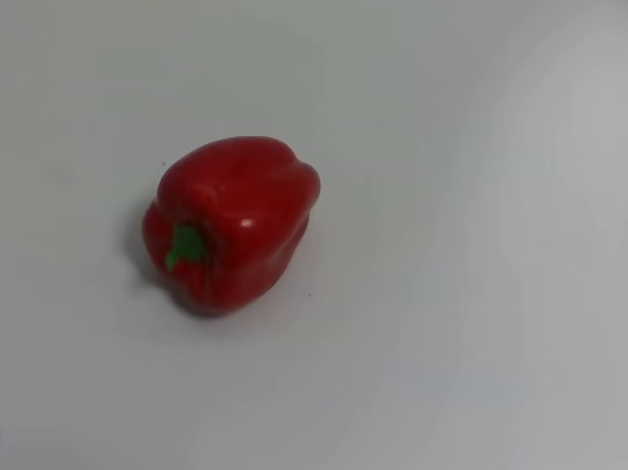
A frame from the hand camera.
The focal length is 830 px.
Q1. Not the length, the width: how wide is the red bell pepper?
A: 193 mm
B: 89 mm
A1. B

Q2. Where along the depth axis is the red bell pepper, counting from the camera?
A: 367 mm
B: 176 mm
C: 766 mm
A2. A

